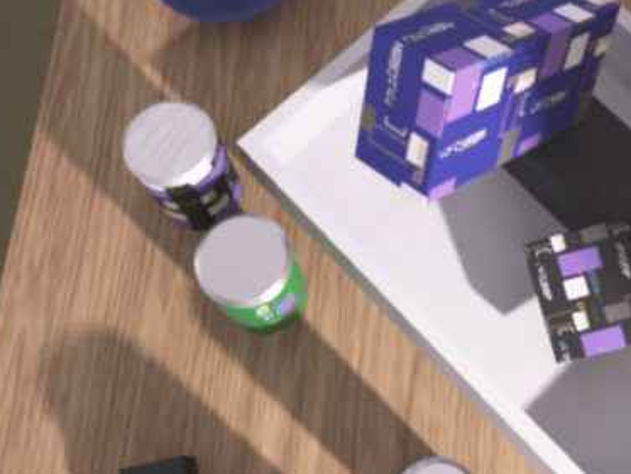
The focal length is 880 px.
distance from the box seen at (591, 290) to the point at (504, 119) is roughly 14.4 cm
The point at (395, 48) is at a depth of 52.4 cm.
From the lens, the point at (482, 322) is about 69.1 cm away.
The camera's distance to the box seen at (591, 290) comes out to 61.7 cm.
